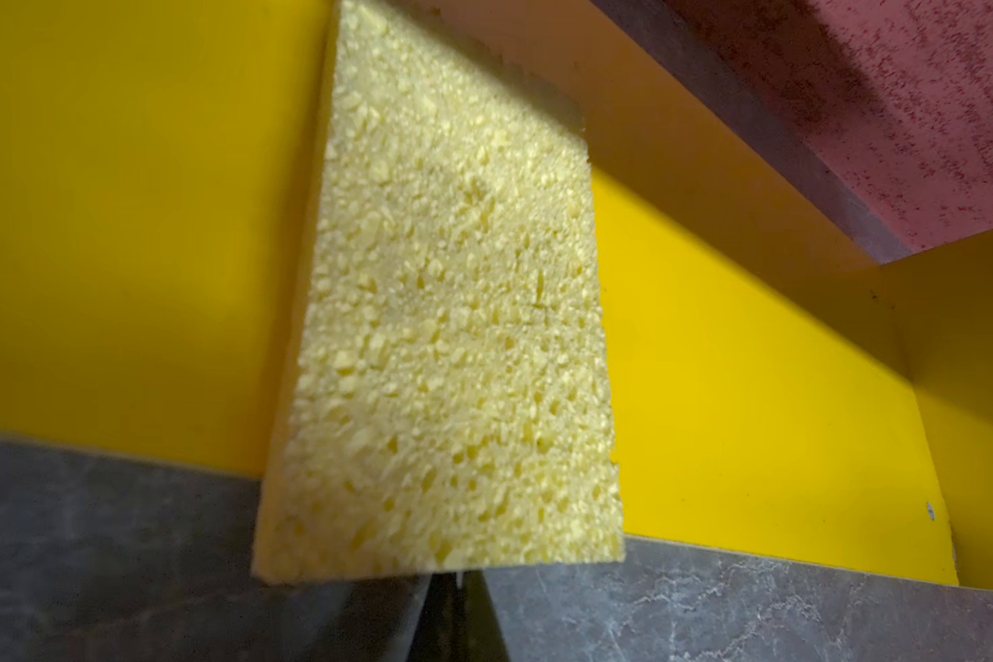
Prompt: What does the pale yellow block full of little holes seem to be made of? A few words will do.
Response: Porous sponge material

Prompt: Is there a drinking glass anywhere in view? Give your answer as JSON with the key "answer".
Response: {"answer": "no"}

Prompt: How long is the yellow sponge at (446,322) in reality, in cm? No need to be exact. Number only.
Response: 11

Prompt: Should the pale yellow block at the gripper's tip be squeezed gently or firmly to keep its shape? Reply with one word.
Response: Gently

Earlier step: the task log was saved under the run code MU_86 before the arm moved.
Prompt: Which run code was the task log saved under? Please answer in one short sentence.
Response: The task log was saved under run code MU_86.

